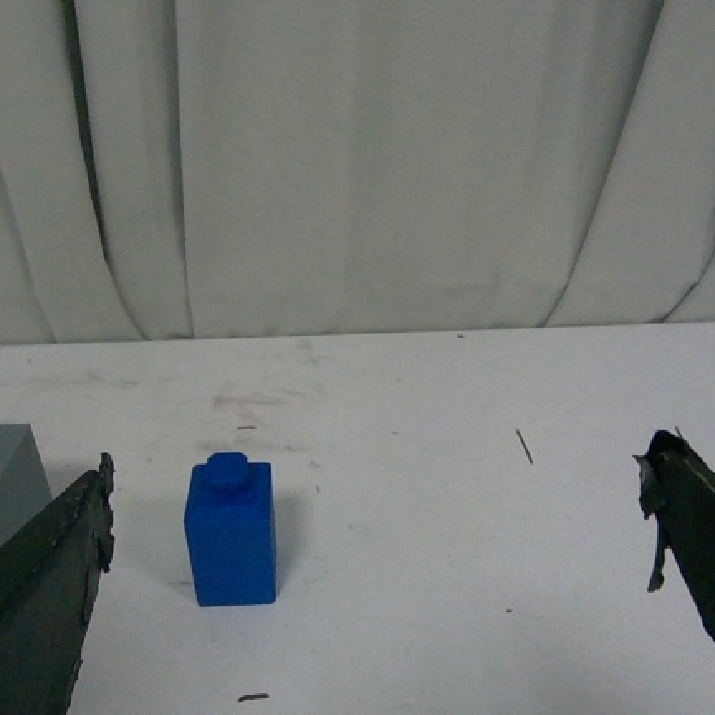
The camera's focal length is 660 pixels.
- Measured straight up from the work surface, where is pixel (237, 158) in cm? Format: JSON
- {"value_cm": 18.6}
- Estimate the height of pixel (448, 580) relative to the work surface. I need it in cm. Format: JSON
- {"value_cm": 0.0}
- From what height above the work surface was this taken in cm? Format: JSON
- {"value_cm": 33.2}
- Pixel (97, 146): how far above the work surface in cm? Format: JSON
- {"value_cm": 20.1}
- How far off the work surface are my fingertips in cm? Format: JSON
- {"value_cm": 26.1}
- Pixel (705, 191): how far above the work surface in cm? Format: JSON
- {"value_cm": 14.7}
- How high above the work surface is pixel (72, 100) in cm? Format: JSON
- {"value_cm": 23.5}
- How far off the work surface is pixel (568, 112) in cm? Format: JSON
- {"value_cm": 21.3}
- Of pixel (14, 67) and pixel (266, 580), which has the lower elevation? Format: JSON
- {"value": "pixel (266, 580)"}
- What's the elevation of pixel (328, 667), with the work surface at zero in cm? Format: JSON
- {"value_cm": 0.0}
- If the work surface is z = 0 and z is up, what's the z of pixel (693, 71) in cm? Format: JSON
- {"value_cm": 24.3}
